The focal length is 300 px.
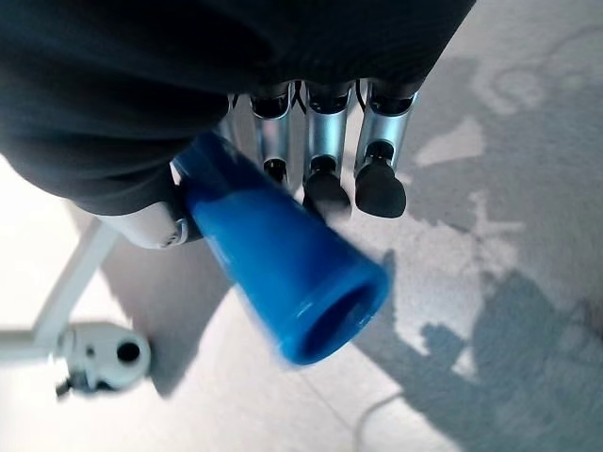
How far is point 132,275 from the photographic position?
2.025 feet

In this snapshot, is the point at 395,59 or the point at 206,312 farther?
the point at 206,312

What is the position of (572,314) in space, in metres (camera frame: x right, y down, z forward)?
(0.303, 0.078, 0.314)

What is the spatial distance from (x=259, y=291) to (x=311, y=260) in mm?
16

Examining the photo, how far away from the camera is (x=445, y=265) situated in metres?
0.376

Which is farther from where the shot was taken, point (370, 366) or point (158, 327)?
point (158, 327)

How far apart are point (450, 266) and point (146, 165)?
0.391 metres

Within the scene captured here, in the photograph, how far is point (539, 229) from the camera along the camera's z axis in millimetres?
342

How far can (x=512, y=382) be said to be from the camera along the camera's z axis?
325 millimetres

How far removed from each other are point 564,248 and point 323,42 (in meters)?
0.399

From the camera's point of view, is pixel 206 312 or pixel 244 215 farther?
pixel 206 312

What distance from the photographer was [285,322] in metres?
0.067

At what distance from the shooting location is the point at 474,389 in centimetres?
33.9

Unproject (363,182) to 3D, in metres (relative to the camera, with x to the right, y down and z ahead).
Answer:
(0.031, -0.024, 0.120)

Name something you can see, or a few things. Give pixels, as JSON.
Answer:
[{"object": "blue plastic crank grip", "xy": [282, 273]}]

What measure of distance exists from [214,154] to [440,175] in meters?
0.373

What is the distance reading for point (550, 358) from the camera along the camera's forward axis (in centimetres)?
31.5

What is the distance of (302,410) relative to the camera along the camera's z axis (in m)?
0.415
